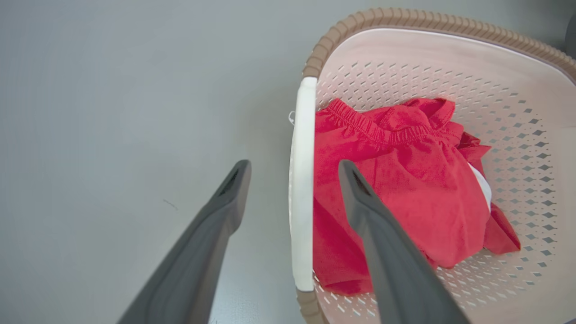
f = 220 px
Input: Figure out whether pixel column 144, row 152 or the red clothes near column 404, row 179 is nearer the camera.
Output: red clothes near column 404, row 179
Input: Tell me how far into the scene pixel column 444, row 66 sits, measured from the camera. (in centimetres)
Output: 17.5
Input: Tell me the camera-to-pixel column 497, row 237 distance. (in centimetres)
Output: 20.5
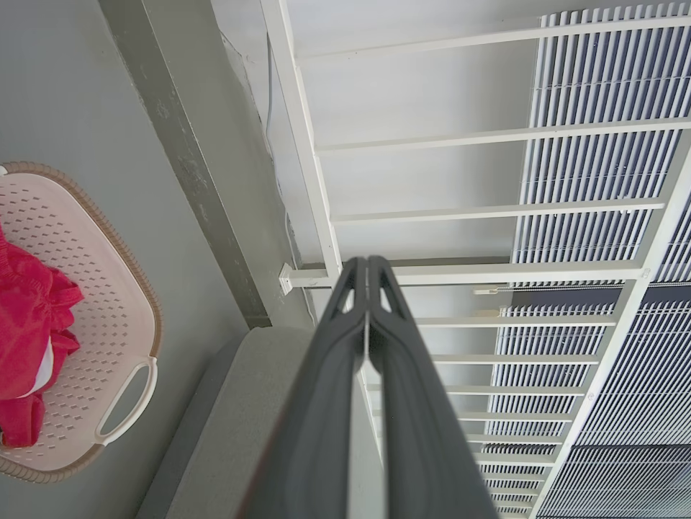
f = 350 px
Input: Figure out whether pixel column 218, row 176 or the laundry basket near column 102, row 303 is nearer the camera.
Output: laundry basket near column 102, row 303
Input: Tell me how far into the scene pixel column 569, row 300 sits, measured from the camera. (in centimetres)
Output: 103.7
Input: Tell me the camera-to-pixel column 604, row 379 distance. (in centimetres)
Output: 107.9
